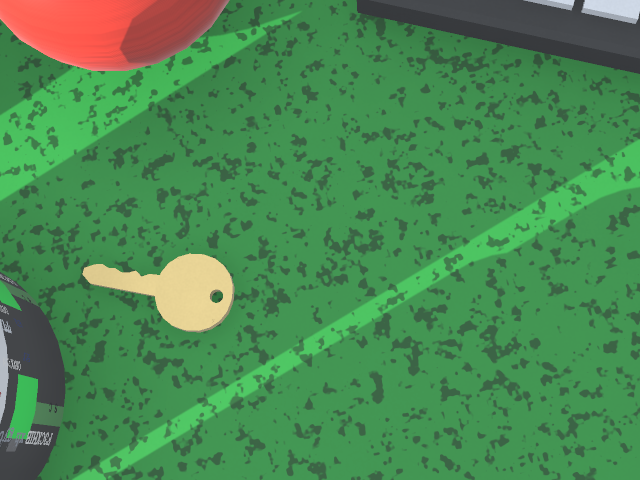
[INFO] depth reading for the key at [177, 289]: 0.283 meters.
[INFO] the spot at pixel [101, 68] distance to camera: 0.276 meters.
[INFO] the spot at pixel [65, 358] depth from viewpoint: 0.284 meters.
